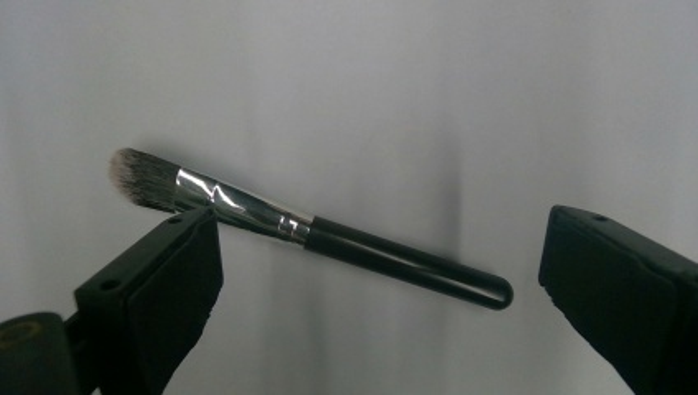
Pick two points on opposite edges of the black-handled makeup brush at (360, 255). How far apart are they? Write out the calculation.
Physical span ≈ 14.4 cm
Endpoints: (110, 167), (506, 307)
Span in pixels = √((506 - 110)² + (307 - 167)²) = 420 px
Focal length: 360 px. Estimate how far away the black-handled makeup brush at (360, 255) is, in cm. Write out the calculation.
Depth = focal length × physical span / span in pixels = 360 × 14.4 / 420 = 12.3 cm
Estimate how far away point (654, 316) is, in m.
0.061
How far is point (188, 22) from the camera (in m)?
0.117
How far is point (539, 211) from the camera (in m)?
0.130
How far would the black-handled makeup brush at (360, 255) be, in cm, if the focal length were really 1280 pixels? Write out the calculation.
Depth = focal length × physical span / span in pixels = 1280 × 14.4 / 420 = 43.9 cm
